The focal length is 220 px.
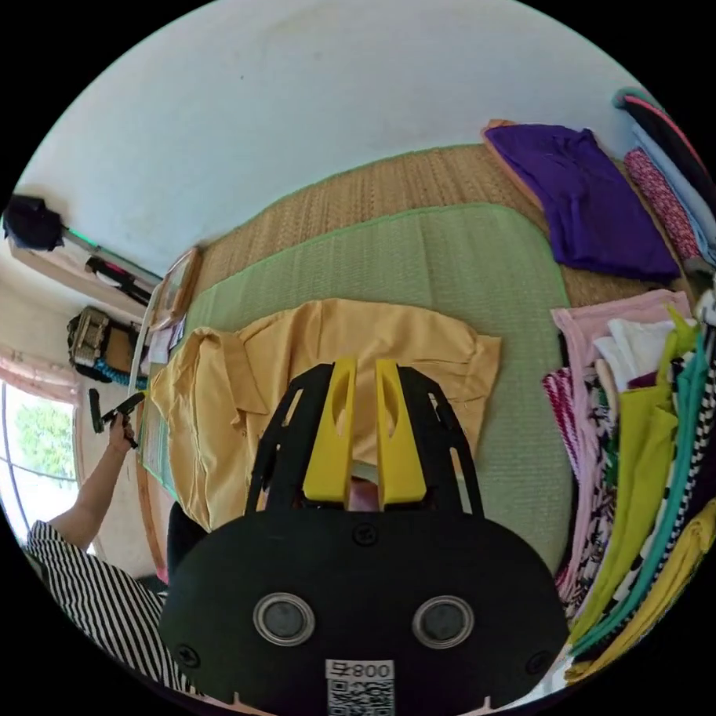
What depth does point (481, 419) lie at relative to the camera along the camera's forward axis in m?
0.220

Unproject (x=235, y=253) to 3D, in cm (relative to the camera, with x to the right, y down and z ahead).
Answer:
(-36.8, -31.3, 56.2)

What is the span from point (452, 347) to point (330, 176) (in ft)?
1.787

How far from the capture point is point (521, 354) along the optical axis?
8.58 inches

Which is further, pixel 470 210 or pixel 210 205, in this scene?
pixel 210 205

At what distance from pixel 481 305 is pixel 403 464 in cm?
25.8

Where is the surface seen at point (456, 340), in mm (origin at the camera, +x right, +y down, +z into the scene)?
(119, -22, 250)

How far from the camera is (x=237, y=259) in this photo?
546mm

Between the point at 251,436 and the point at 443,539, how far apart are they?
1.236 feet

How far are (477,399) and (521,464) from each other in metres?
0.095

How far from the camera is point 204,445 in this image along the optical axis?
42.2cm

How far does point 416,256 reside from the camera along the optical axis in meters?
0.309

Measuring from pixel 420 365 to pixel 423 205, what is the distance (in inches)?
11.71

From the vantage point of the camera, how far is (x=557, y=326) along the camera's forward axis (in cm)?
20.2

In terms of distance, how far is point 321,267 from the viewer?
1.274 ft

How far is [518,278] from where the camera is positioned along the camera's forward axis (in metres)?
0.238

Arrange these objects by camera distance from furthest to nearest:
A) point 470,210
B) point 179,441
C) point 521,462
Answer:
1. point 179,441
2. point 470,210
3. point 521,462

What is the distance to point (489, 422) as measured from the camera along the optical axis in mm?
217

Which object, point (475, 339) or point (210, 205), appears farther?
point (210, 205)

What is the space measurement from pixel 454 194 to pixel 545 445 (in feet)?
1.384

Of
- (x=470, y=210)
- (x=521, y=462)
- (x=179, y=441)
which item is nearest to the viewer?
(x=521, y=462)

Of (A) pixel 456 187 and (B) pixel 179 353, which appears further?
(B) pixel 179 353

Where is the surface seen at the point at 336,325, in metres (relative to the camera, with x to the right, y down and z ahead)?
(-0.033, -0.051, 0.335)
